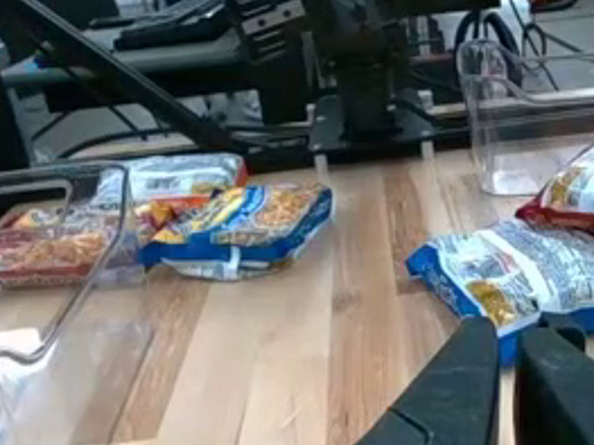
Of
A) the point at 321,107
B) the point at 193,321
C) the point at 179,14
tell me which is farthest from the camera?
the point at 179,14

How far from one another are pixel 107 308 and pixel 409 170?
1.002 feet

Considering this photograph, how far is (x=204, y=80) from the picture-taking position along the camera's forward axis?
3.782 ft

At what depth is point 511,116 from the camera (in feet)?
1.92

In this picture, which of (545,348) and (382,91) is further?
(382,91)

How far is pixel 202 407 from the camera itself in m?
0.41

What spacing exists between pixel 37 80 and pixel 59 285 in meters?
0.46

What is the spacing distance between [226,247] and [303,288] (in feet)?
0.22

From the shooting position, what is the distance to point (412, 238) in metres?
0.56

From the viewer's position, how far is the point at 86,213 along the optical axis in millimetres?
650

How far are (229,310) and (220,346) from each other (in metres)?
0.04

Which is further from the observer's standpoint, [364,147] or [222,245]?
[364,147]

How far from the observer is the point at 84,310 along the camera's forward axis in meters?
0.55

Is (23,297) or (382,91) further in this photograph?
(382,91)

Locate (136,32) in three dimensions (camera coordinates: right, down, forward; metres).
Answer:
(-0.248, -0.303, 1.246)

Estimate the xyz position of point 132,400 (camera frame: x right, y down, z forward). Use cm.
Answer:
(-8.9, 9.9, 42.9)

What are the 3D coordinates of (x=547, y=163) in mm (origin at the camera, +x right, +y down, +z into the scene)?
(209, -49, 591)

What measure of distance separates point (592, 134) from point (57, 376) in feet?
1.40

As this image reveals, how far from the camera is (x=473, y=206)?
23.64 inches

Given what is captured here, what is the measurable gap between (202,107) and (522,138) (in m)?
0.68

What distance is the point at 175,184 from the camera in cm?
68.6

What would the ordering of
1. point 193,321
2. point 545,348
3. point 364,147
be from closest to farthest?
point 545,348 < point 193,321 < point 364,147

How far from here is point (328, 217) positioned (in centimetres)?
62.4
